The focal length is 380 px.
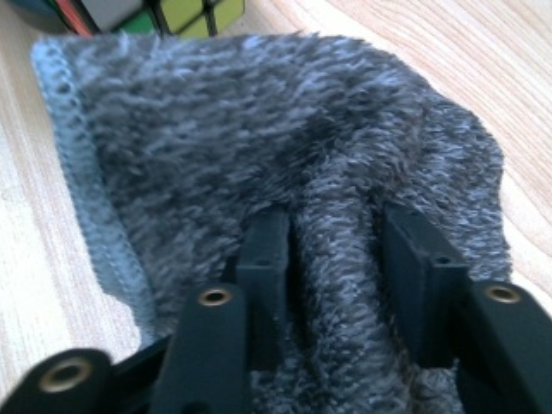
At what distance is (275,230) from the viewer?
8.6 centimetres

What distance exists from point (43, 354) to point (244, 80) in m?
0.11

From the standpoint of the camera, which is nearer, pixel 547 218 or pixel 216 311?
pixel 216 311

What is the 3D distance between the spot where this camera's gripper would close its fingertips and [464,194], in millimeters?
43

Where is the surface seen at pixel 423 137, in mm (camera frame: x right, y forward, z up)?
(40, 99, 19)

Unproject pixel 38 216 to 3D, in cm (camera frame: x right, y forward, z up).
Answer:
(-8.8, 14.5, -0.4)

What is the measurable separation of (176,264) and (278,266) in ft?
0.09

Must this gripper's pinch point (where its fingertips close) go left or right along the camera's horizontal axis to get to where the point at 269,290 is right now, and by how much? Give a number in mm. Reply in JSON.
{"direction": "left", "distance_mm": 18}

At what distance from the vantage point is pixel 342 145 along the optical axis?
9.1 cm

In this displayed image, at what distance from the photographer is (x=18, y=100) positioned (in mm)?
168

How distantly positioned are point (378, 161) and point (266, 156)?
0.03 meters

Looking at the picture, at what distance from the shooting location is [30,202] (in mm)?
148

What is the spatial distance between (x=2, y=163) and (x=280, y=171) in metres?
0.13

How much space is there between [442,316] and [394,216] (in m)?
0.03

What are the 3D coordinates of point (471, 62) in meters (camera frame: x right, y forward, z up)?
(0.097, 0.179, 0.072)

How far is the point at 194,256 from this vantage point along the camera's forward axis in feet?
0.29

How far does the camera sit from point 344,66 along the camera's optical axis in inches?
3.45

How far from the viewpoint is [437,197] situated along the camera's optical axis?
0.10 metres

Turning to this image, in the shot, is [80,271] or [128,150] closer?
[128,150]

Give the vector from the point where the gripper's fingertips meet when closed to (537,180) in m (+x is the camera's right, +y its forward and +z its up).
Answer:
(0.094, 0.039, 0.018)

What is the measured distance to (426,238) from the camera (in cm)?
7.8

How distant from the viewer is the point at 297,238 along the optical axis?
91mm

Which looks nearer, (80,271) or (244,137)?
(244,137)

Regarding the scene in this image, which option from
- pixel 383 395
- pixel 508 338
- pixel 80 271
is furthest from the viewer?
pixel 80 271

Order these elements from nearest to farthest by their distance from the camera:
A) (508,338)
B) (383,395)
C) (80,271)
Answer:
(508,338), (383,395), (80,271)

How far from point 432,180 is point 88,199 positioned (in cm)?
8.6

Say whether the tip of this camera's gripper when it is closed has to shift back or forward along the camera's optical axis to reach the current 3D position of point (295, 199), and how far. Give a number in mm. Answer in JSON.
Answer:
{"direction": "back", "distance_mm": 18}
